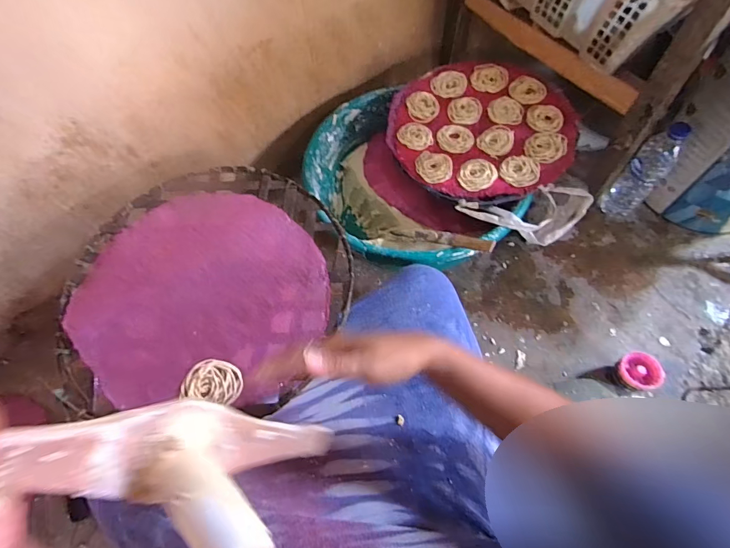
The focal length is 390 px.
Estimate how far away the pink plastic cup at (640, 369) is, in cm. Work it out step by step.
Edges: (616, 371), (664, 371)
Real span ≈ 8.5 cm
Apparent span = 664 - 616 = 48 px
Distance = focal length * real span / apparent span = 390 * 8.5 / 48 = 69.1 cm
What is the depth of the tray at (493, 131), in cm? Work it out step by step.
Edges: (385, 134), (578, 134)
Real span ≈ 37.9 cm
Apparent span = 578 - 385 = 193 px
Distance = focal length * real span / apparent span = 390 * 37.9 / 193 = 76.6 cm
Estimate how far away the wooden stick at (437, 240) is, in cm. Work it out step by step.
Edges: (389, 231), (494, 246)
Real span ≈ 18.8 cm
Apparent span = sqrt((494 - 389)^2 + (246 - 231)^2) = 106 px
Distance = focal length * real span / apparent span = 390 * 18.8 / 106 = 69.2 cm
